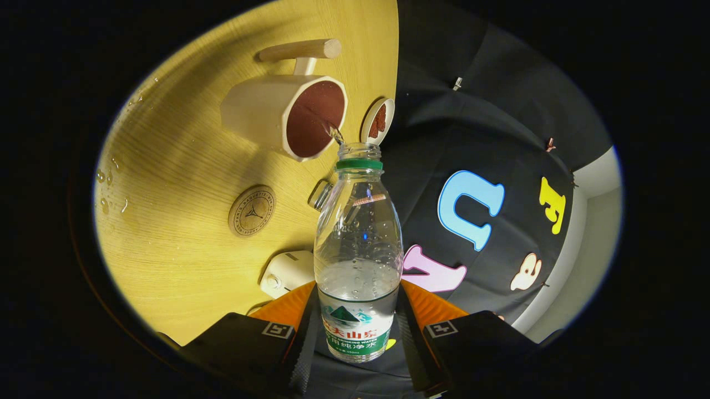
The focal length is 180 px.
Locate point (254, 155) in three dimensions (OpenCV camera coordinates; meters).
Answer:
(-0.133, -0.073, 0.193)

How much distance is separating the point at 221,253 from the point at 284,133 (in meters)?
0.235

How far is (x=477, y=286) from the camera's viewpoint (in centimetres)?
59.4

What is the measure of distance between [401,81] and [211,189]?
1023 millimetres

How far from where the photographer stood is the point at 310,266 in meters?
0.351

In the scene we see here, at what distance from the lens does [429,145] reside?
709 millimetres

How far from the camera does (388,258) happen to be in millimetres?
100

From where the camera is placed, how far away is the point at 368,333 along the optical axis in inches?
3.84

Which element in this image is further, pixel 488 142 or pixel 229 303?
pixel 488 142

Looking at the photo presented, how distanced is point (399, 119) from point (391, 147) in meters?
0.190

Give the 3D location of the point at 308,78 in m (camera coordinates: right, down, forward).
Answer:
(-0.030, -0.087, 0.078)

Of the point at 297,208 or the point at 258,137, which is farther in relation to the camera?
the point at 297,208

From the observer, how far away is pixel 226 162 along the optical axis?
0.509ft

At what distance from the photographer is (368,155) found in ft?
0.339

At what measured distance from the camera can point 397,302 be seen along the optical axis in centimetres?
10.8

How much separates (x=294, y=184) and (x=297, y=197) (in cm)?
3.8

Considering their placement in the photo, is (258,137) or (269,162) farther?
(269,162)

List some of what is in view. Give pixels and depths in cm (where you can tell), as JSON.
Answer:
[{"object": "cup", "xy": [285, 117], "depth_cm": 8.2}, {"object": "wooden handle", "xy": [302, 51]}, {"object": "worktop", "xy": [183, 183]}, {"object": "bottle", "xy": [357, 244], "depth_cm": 9.7}, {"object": "round coaster", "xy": [252, 210], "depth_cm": 23.7}, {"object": "small round dish", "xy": [379, 121], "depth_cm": 52.7}]
